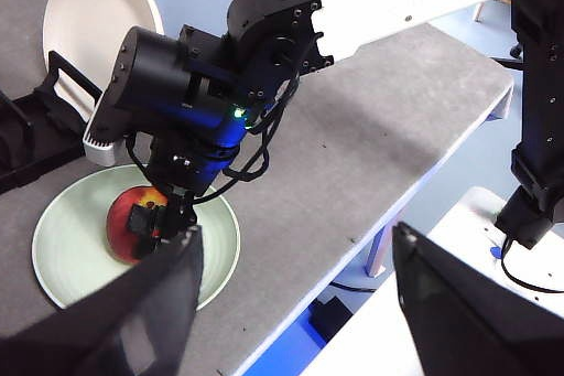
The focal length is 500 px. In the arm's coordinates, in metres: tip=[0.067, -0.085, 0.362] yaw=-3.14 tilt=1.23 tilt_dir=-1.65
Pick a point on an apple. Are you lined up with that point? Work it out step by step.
Apple: at (122, 240)
Going straight down, the gripper lands: below the image
Gap right in the image ≈ -0.101 m
Gap up in the image ≈ 0.218 m
Image right, in the arm's axes = (cos(yaw), sin(yaw)) = (cos(-3.14), sin(-3.14)) = (-1.000, -0.002)
Image up, in the arm's axes = (-sin(yaw), cos(yaw)) = (0.002, -1.000)
Move = gap right * image right + gap up * image up = -0.101 * (-1.000, -0.002) + 0.218 * (0.002, -1.000) = (0.101, -0.218) m
Goal = tip + move = (0.067, -0.085) + (0.101, -0.218) = (0.168, -0.303) m
Distance to move = sqrt(0.101^2 + (-0.218)^2) = 0.240 m
Lined up (within 0.02 m)? 0.240 >= 0.02, so no
